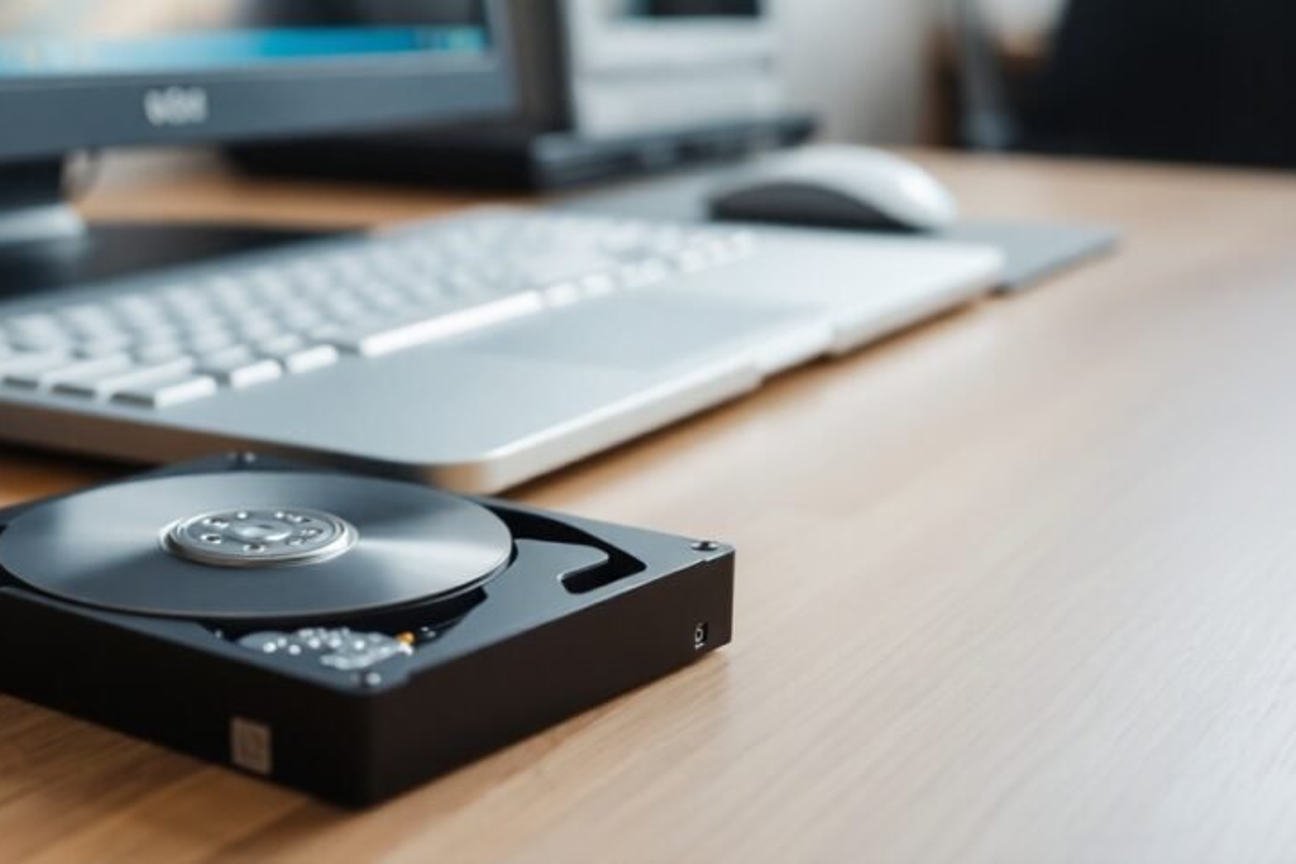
**Question:** Which one's nearer, the open hard drive or the white mouse at pixel 836,190? Answer in a sentence.
**Answer:** The open hard drive is the nearer one.

**Question:** the depth at the shiny metal platter? (in m) Tell me briefly.
**Answer:** Somewhere near 0.524 metres.

**Question:** Quick question, how long is the white mouse at pixel 836,190? (in m) Tell me briefly.
**Answer:** Around 0.085 metres long.

**Question:** From where this photo was taken, how far away is the white keyboard key at pixel 436,325? (in m) Tell me briefly.
**Answer:** Approximately 0.709 metres.

